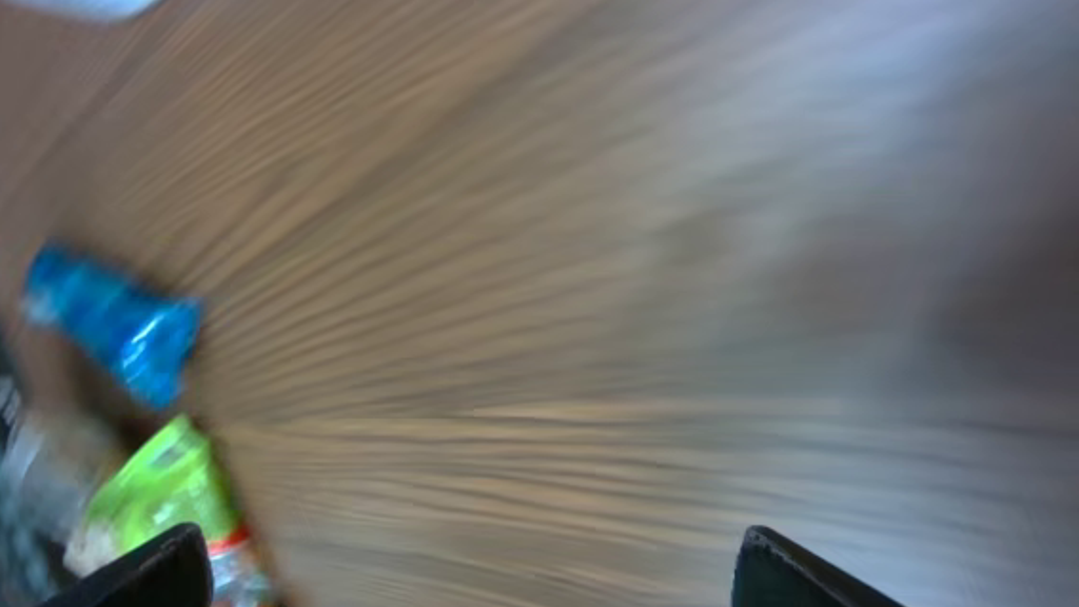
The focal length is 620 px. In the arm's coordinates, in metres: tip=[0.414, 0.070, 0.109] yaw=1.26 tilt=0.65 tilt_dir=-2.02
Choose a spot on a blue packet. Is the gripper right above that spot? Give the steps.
Blue packet: pixel (134, 328)
Going straight down, the gripper lands at: (706, 343)
Offset right in the picture ~ -0.309 m
Offset up in the picture ~ -0.053 m, ignoring height (the point only appears above the landing spot because of the viewpoint)
Picture right, in the arm's axes = (cos(yaw), sin(yaw)) = (cos(1.26), sin(1.26)) = (0.306, 0.952)
Picture up, in the arm's axes = (-sin(yaw), cos(yaw)) = (-0.952, 0.306)
Move = offset right * picture right + offset up * picture up = -0.309 * (0.306, 0.952) + (-0.053) * (-0.952, 0.306) = (-0.044, -0.310) m
New position = tip + move = (0.414, 0.070) + (-0.044, -0.310) = (0.370, -0.240) m
Distance to move = sqrt((-0.044)**2 + (-0.310)**2) = 0.313 m
Lined up (within 0.02 m)? 0.313 >= 0.02, so no
